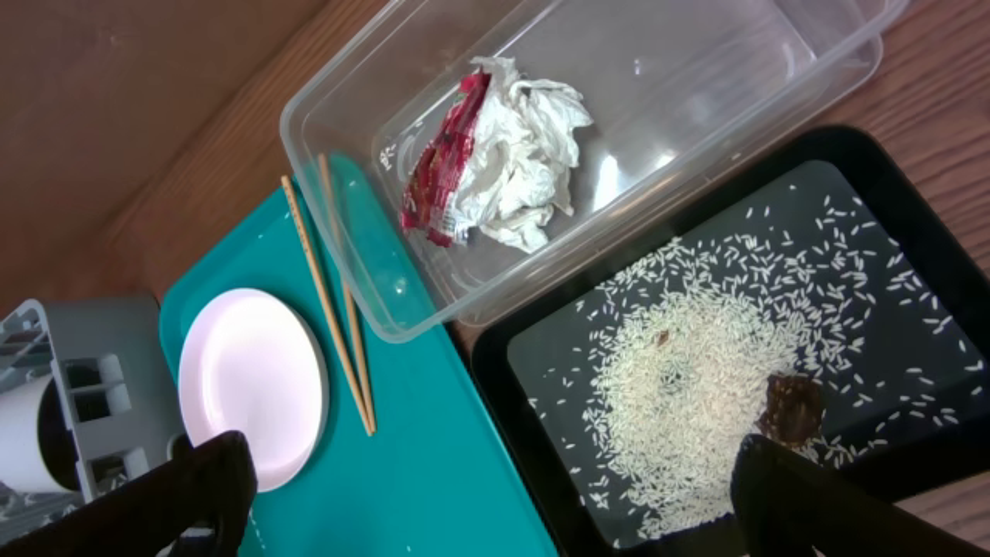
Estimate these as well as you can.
Is the chopstick near <320, 283> positioned to the left or right of the gripper in this frame?

Left.

how far do the fingers have to go forward to get to the chopstick near <320, 283>

32.2 cm.

